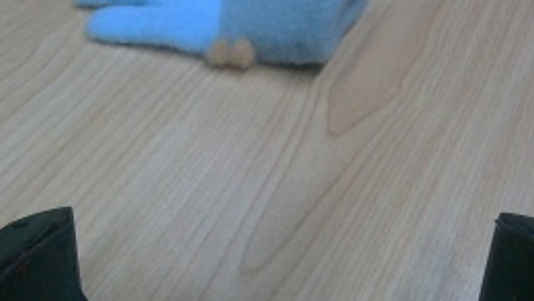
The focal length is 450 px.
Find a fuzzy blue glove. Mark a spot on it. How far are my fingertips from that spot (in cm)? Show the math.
Where the fingertips would meet: at (277, 244), depth ≈ 11.4 cm
Fuzzy blue glove: at (238, 15), depth ≈ 16.8 cm
Forward = object depth − fingertip depth = 16.8 − 11.4 = 5.4 cm
Right of the fingertips ≈ -1.0 cm
Down from the fingertips ≈ -8.3 cm
Straight-line distance = √(forward² + right² + down²) = √(5.4² + (-1.0)² + (-8.3)²) = 10.0 cm
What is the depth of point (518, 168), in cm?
13.7
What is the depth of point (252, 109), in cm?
15.8
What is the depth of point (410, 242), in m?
0.12
